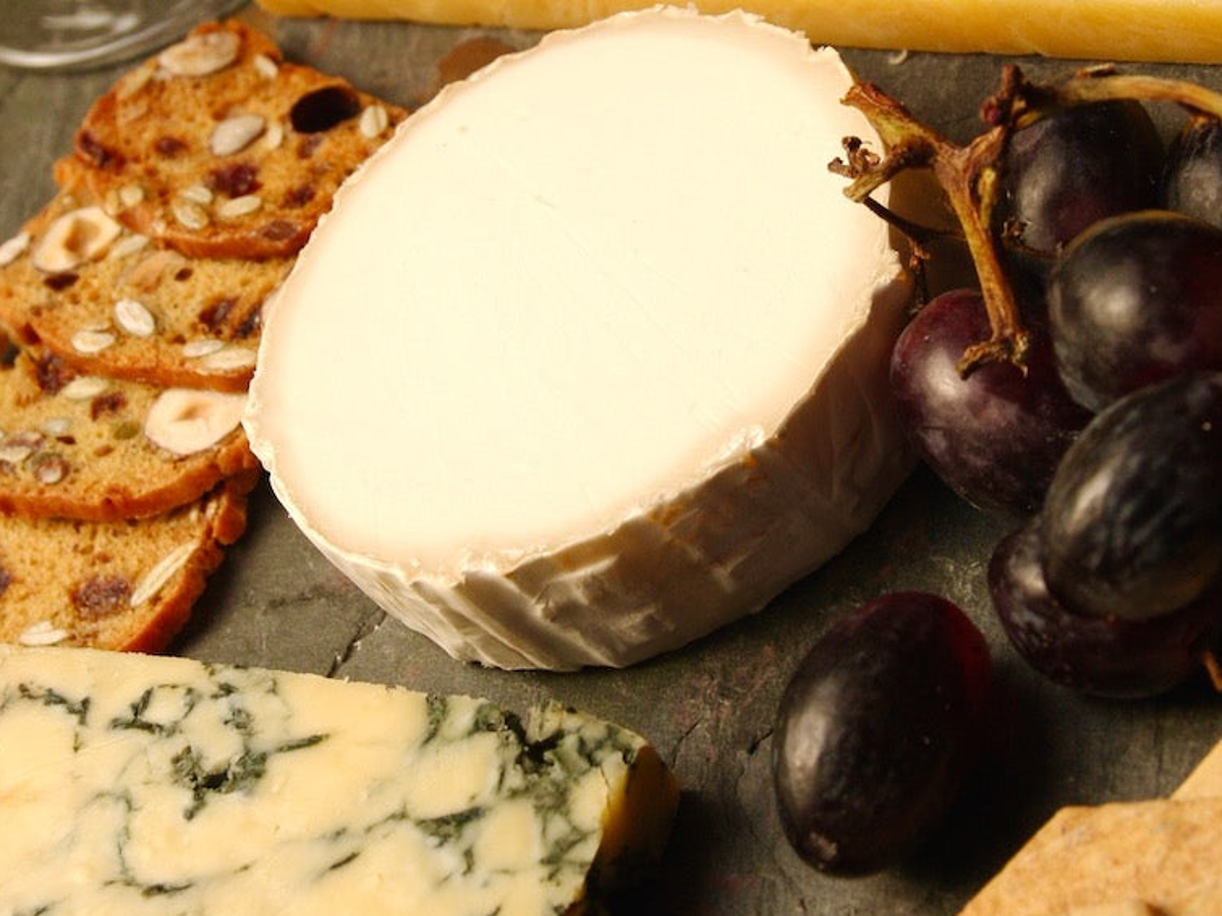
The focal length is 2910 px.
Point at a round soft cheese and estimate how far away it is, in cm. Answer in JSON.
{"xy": [594, 348], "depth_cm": 30.3}
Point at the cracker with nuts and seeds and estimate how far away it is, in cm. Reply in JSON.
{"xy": [224, 144], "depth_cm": 37.0}
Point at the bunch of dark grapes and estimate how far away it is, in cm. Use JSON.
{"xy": [1190, 385], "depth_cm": 25.7}
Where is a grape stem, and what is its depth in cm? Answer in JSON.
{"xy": [983, 198], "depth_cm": 27.3}
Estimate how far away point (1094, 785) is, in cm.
28.3
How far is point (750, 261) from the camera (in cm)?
30.5
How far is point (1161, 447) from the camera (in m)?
0.25
